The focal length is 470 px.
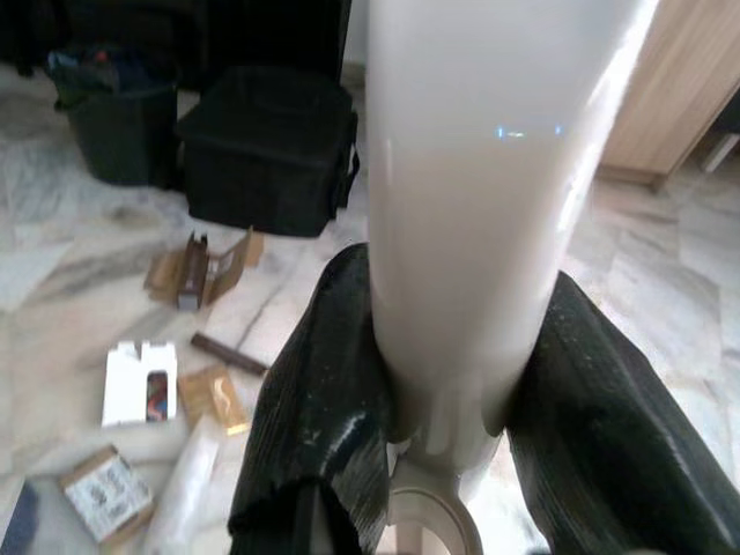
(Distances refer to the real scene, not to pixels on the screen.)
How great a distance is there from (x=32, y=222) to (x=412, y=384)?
1.282m

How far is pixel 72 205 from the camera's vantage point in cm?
113.7

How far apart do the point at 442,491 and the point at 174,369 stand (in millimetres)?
854

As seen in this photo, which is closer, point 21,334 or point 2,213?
point 21,334

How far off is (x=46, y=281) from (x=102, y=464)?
453mm

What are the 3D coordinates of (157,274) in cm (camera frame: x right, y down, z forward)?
(-46.5, 0.5, 102.2)

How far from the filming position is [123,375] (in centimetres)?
81.1

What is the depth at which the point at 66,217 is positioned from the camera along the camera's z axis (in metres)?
1.105

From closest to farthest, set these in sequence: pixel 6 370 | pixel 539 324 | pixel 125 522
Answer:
1. pixel 539 324
2. pixel 125 522
3. pixel 6 370

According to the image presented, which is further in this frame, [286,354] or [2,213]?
[2,213]

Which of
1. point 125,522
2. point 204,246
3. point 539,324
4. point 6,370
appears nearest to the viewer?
point 539,324

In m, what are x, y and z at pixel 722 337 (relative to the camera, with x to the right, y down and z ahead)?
(0.965, 0.178, 1.281)

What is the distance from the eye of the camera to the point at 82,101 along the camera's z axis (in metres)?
1.037

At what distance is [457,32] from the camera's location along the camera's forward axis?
0.061 meters

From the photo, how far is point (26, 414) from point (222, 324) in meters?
0.358

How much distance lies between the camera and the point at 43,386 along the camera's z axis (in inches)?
32.43

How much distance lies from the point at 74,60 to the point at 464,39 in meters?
1.332

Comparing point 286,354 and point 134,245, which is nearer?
point 286,354

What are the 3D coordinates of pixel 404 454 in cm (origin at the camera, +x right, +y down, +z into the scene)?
(0.5, 2.9, 7.5)

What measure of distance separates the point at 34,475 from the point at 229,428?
294 mm

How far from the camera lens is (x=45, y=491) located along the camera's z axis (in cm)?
71.2

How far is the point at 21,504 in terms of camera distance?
0.695 meters

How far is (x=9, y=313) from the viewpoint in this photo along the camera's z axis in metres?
0.901
